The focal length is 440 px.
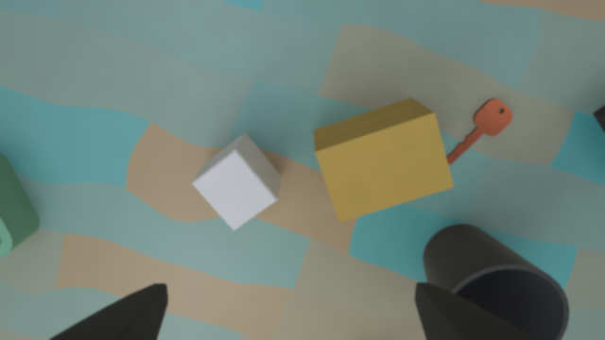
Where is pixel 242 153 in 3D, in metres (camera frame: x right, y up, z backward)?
(-0.036, 0.010, -0.268)

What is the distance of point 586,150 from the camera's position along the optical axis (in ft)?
1.01

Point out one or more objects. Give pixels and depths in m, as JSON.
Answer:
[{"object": "cup", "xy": [498, 289], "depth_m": 0.316}, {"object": "key", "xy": [484, 125], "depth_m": 0.299}, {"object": "block", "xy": [382, 159], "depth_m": 0.252}]

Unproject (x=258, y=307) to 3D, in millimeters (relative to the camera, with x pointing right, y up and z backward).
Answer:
(-35, -109, -348)

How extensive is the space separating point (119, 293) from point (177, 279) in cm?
4.8

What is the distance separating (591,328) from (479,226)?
0.441ft

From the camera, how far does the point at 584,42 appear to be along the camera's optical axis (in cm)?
28.5

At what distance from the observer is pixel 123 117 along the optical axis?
0.30m

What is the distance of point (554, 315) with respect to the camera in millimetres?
266

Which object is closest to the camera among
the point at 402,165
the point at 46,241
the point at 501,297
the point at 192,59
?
the point at 402,165

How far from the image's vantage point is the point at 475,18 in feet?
0.92

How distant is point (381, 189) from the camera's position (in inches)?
10.14

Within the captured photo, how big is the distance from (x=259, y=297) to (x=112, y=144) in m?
0.16

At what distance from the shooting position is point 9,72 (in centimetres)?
29.3

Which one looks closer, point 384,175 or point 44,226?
point 384,175

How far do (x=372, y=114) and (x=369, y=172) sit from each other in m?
0.05

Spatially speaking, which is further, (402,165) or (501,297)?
(501,297)

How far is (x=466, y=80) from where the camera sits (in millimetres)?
293
